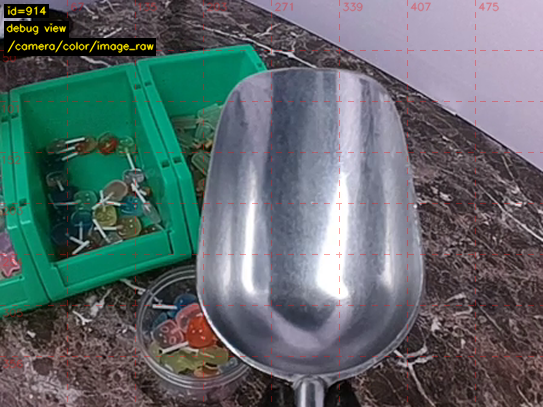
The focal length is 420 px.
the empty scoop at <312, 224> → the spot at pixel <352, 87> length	5 cm
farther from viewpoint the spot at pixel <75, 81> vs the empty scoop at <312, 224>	The spot at pixel <75, 81>
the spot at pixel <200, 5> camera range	66 cm
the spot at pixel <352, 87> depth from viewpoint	13 cm
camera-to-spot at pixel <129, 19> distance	61 cm
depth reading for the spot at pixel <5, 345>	27 cm
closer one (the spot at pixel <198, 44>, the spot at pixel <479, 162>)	The spot at pixel <479, 162>
